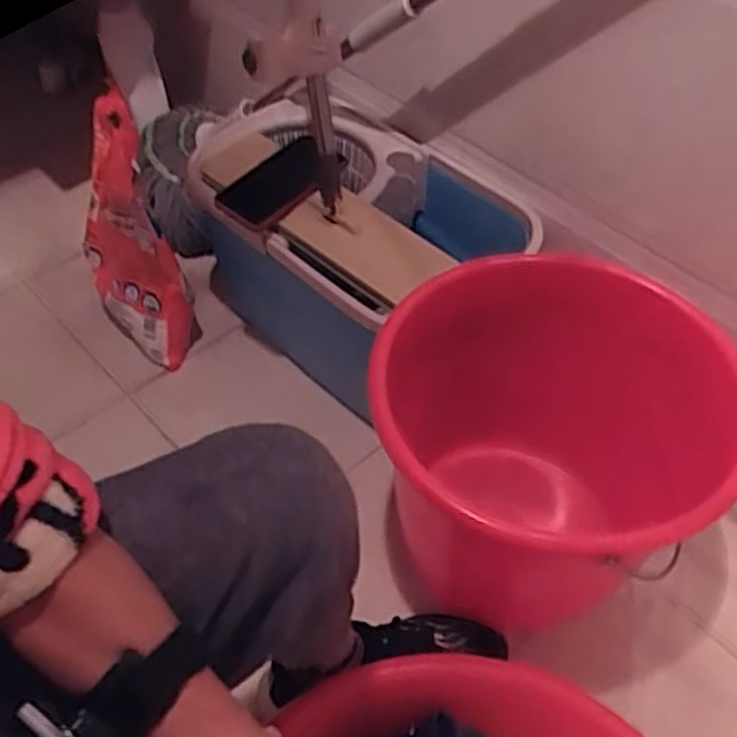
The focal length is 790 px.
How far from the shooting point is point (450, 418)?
1061 millimetres

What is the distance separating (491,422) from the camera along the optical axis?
1045 mm

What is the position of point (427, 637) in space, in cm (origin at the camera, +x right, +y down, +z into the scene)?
(6.3, 28.6, 84.3)

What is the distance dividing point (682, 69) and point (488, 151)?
0.965ft

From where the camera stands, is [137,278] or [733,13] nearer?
[733,13]

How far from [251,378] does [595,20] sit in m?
0.673

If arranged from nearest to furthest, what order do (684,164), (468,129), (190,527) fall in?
(190,527) → (684,164) → (468,129)

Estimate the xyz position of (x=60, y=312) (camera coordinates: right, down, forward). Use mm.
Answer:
(-486, -88, 1249)

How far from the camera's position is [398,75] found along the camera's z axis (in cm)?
103.9

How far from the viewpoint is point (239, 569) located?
44.4 cm

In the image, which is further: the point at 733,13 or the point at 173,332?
the point at 173,332

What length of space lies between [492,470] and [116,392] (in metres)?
0.554

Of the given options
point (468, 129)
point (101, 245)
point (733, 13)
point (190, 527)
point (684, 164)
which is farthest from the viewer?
point (101, 245)

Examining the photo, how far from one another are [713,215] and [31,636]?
2.511ft

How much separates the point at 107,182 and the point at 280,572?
29.29 inches

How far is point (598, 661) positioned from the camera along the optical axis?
0.906 m

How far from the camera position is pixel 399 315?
0.842m

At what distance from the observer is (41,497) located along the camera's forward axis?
1.288 feet

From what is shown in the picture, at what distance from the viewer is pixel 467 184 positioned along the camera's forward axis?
1.055 m

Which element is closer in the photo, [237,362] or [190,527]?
[190,527]

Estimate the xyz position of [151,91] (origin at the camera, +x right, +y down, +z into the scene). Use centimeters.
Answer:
(-36.7, -46.7, 133.6)

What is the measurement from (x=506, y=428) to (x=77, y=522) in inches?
28.32

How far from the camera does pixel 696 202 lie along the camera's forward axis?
33.65 inches
